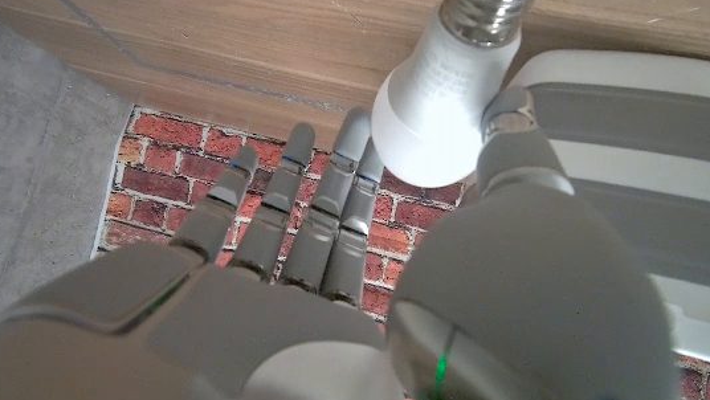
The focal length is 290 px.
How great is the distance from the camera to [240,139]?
0.751 m

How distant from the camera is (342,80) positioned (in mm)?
395

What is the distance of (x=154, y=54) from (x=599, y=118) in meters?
0.564

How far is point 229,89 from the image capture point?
1.666ft

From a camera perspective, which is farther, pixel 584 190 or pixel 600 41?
pixel 600 41

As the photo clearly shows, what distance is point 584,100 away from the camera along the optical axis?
0.812ft

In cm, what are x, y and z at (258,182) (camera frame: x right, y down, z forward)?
(-24.9, -4.2, 74.1)

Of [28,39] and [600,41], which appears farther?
[28,39]

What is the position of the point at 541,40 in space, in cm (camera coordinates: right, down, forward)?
(15.5, -12.4, 26.5)

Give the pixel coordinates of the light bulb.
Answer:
[448,90]

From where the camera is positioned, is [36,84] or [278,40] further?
[36,84]

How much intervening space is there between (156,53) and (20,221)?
0.450 m

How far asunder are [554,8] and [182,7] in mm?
359

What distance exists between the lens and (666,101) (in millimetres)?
239

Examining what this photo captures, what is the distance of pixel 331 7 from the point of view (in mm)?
278

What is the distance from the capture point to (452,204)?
0.735 meters

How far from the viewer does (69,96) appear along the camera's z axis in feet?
1.950

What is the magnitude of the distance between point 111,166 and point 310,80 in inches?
25.95
